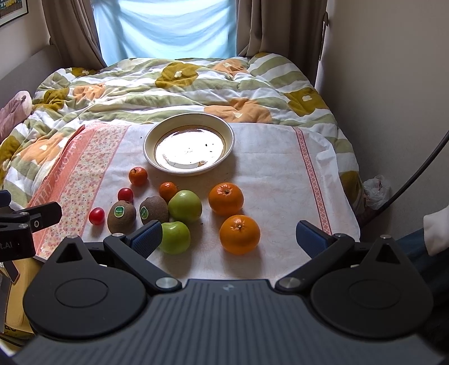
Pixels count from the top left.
Width across the large orange at column 239, row 232, please. Answer: ~0.06 metres
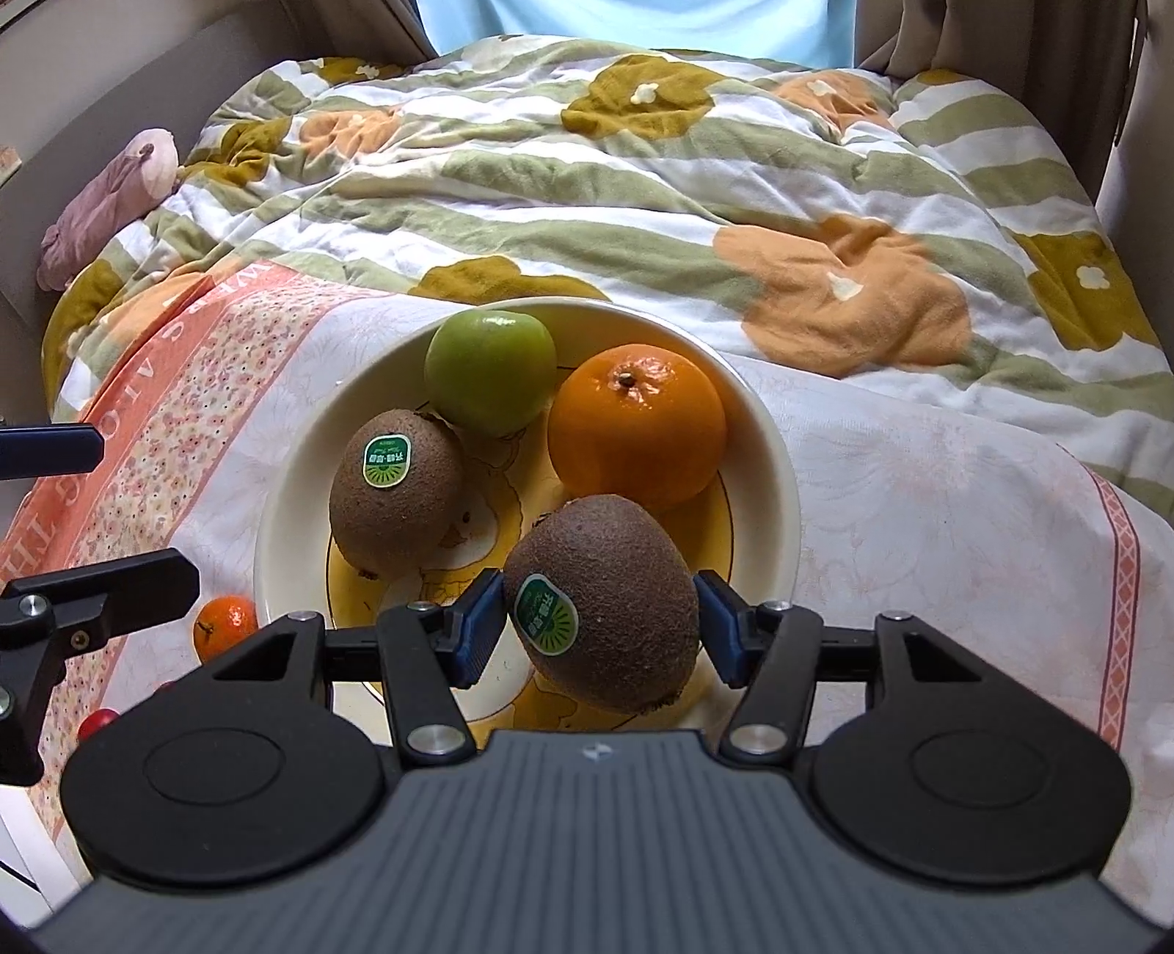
Width across the kiwi at column 601, row 594, please. Answer: ~0.04 metres
